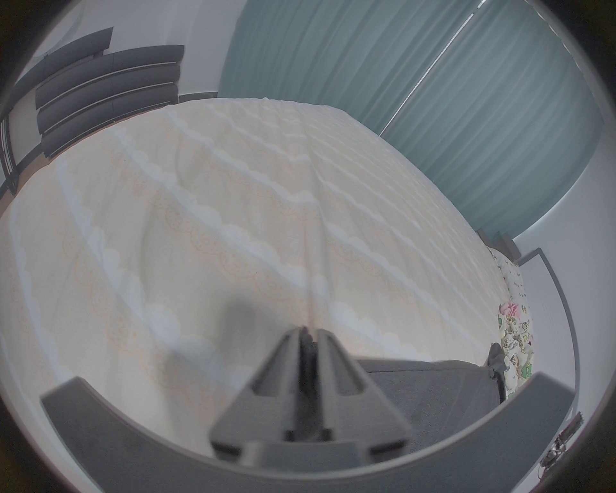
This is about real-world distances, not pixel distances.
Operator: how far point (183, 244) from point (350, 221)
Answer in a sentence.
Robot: The distance from point (183, 244) to point (350, 221) is 16.5 centimeters.
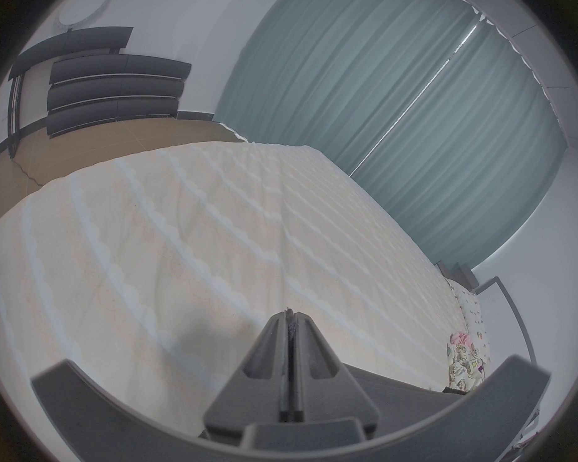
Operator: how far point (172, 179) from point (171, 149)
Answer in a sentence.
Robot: The distance from point (172, 179) to point (171, 149) is 9.0 centimeters.
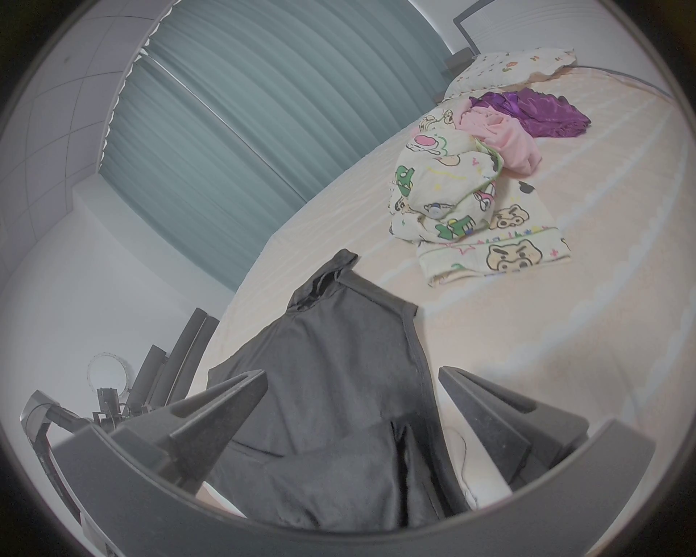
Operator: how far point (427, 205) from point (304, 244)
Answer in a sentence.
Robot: The distance from point (427, 205) to point (304, 244) is 46.9 centimeters.
